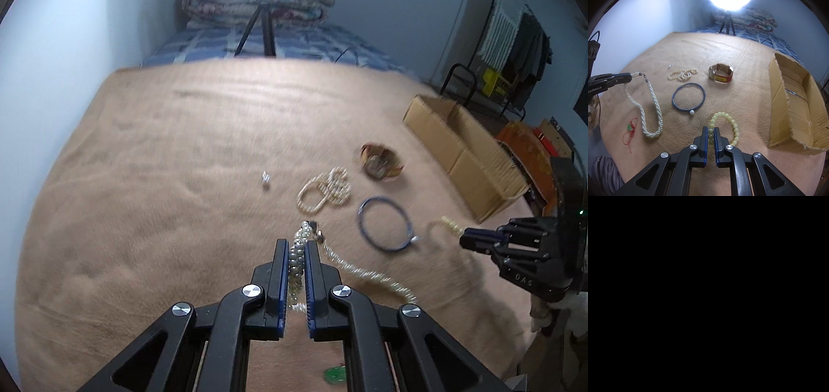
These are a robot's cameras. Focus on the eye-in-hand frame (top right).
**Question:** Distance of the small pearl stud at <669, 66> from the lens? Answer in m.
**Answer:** 0.258 m

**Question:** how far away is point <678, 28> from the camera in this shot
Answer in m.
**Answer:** 0.527 m

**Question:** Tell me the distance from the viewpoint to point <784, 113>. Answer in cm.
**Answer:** 10.1 cm

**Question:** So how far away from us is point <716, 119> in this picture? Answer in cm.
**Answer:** 15.9 cm

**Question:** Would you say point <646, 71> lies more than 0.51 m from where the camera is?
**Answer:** no

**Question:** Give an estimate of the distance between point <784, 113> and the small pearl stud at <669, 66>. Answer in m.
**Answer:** 0.312 m

